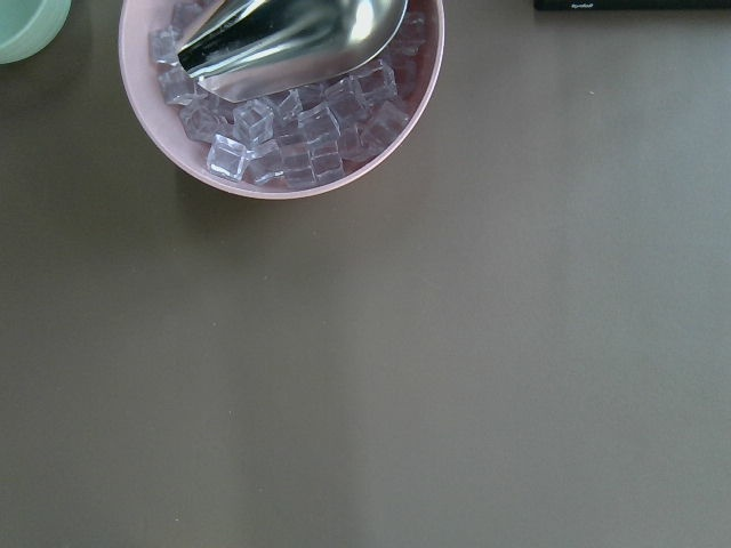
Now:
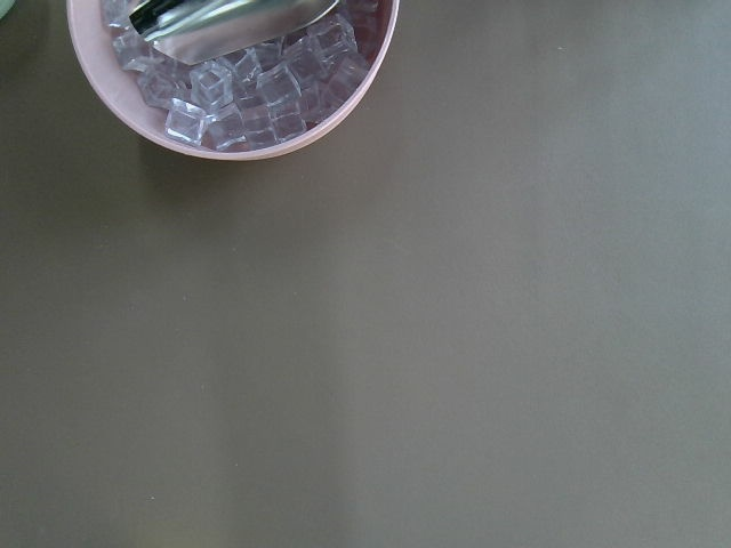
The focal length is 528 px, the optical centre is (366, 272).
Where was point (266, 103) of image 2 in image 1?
[306, 141]
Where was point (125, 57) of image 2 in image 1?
[170, 93]
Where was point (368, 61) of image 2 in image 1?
[406, 102]
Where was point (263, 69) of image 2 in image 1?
[303, 107]
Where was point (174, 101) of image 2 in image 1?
[217, 137]
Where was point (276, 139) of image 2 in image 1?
[314, 175]
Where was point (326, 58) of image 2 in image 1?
[366, 100]
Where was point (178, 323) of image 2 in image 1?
[208, 349]
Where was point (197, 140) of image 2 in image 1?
[236, 175]
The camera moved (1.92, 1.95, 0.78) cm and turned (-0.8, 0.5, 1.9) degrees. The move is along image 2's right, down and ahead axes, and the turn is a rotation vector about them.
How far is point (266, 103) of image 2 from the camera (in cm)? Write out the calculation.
Match in image 1: (306, 141)
Lens distortion: small
Corrected for the turn = (306, 141) rotated by (0.8, -0.5, -1.9) degrees = (297, 135)
Parallax in y = 135 - 103 = 32 px
Pixels from centre = 135 - 272 = -137 px
Depth = (focal length * move down - pixels from centre * move ahead) / parallax = (528 * 1.95 - (-137) * 0.78) / 32 = (1029.6 - (-106.86)) / 32 = 1136.46 / 32 = 35.5 cm
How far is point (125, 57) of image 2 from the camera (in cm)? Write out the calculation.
Match in image 1: (170, 93)
Lens distortion: small
Corrected for the turn = (170, 93) rotated by (0.8, -0.5, -1.9) degrees = (158, 91)
Parallax in y = 91 - 57 = 34 px
Pixels from centre = 91 - 272 = -181 px
Depth = (focal length * move down - pixels from centre * move ahead) / parallax = (528 * 1.95 - (-181) * 0.78) / 34 = (1029.6 - (-141.18)) / 34 = 1170.78 / 34 = 34.4 cm
